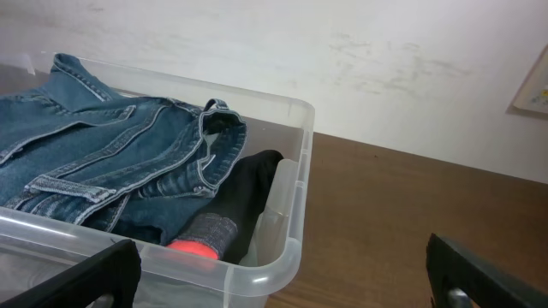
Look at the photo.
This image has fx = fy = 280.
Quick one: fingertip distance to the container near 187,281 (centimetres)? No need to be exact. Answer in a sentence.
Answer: Distance from the claw tips to the container near 187,281 is estimated at 6 centimetres.
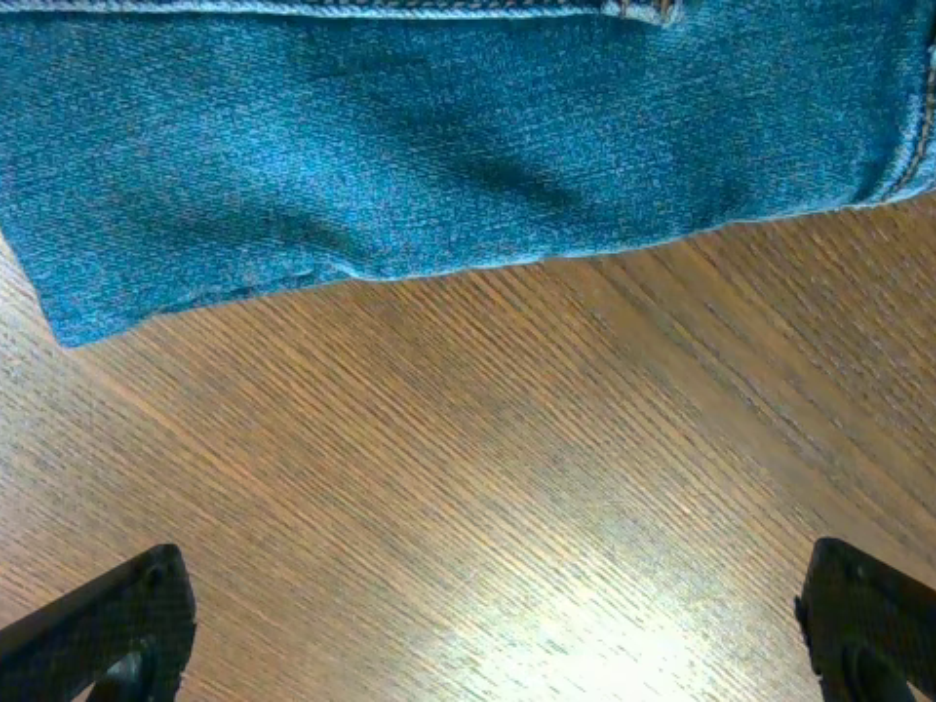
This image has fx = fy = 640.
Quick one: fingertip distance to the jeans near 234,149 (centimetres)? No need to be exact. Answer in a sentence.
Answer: Distance from the claw tips to the jeans near 234,149 is estimated at 9 centimetres.
